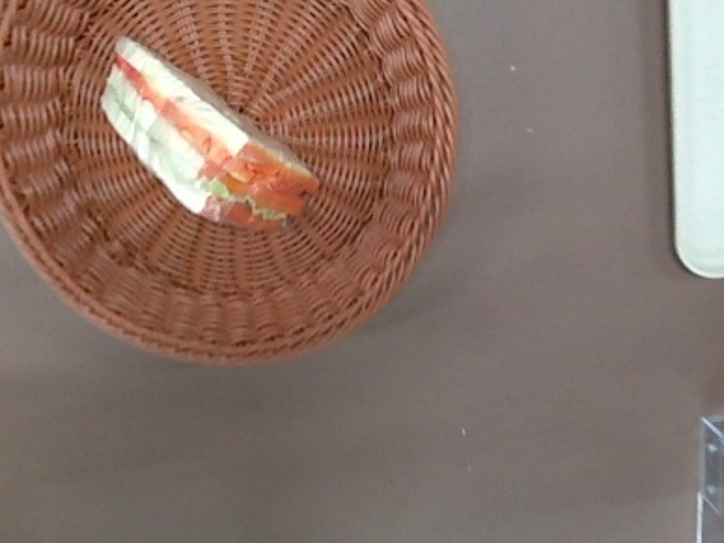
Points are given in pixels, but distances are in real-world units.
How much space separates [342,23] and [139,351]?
276 mm

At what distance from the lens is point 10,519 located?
0.575m

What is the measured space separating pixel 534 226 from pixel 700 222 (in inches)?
4.82

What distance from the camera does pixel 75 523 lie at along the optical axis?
1.900 feet

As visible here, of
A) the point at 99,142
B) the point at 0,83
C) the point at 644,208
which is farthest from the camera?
the point at 644,208

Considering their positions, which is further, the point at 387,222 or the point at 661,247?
the point at 661,247

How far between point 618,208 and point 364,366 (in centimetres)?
22.0

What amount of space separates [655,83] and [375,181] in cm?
20.3

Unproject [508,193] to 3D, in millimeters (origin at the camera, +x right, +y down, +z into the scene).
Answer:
(104, -55, 528)

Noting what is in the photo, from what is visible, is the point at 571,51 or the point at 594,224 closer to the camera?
the point at 571,51

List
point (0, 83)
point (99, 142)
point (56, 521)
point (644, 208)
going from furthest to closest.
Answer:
point (56, 521)
point (644, 208)
point (99, 142)
point (0, 83)

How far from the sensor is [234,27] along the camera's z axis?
0.476m

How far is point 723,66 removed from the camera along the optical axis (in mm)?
512

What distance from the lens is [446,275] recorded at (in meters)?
0.542

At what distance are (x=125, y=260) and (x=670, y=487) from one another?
1.578 ft

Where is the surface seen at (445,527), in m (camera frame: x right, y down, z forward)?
(0.071, 0.219, 0.603)

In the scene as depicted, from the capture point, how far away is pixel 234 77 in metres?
0.483

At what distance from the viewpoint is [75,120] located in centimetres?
48.5

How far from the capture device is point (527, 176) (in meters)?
0.526

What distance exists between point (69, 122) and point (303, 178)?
0.539 ft

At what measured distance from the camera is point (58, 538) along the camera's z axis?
582mm

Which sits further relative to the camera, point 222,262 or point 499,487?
point 499,487

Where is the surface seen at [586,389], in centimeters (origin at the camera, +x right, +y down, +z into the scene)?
(17.9, 9.4, 57.5)
